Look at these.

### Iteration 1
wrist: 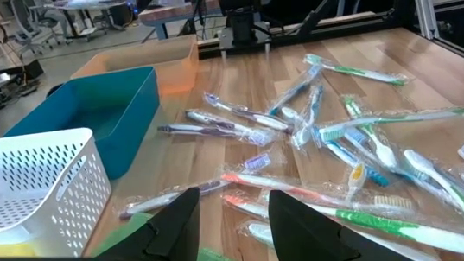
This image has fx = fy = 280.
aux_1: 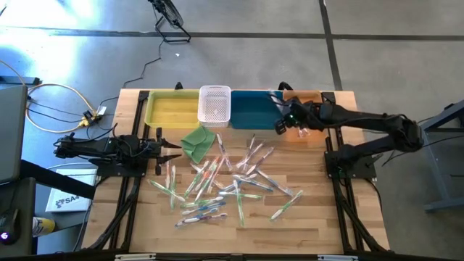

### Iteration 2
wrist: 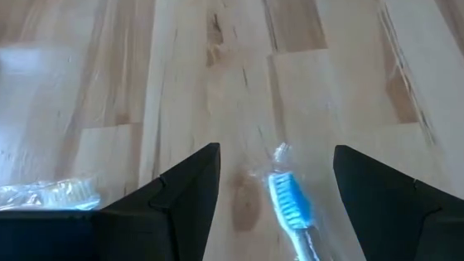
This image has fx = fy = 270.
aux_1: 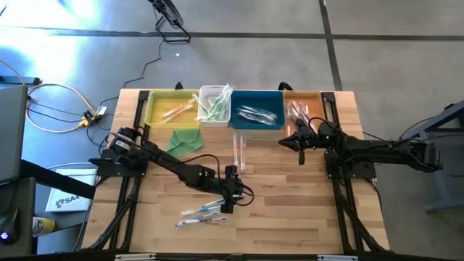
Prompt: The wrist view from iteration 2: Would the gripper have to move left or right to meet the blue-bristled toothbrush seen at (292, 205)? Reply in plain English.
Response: Hmm, right.

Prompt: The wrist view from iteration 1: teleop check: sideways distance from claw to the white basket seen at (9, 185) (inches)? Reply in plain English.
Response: It comes to 11.3 in left.

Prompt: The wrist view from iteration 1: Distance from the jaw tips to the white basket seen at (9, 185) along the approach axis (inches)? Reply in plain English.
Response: 9.7 in ahead.

